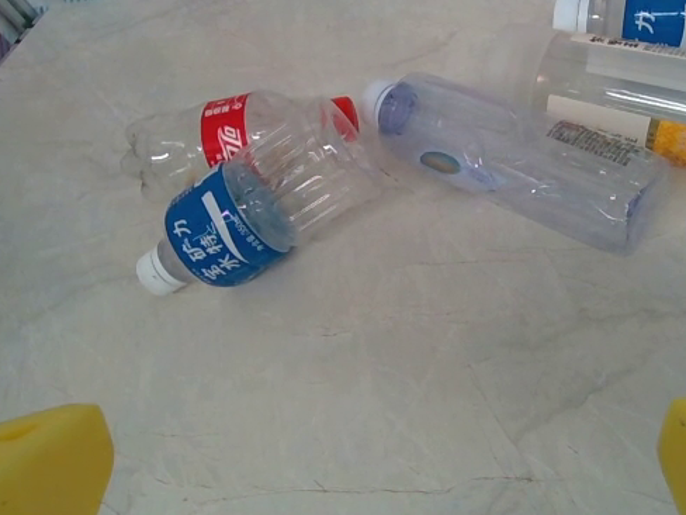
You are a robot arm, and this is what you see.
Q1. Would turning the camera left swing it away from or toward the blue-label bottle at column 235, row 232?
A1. Toward

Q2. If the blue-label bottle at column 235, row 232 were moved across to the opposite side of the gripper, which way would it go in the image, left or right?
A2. Right

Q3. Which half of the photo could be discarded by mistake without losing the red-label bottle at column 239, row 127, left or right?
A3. Right

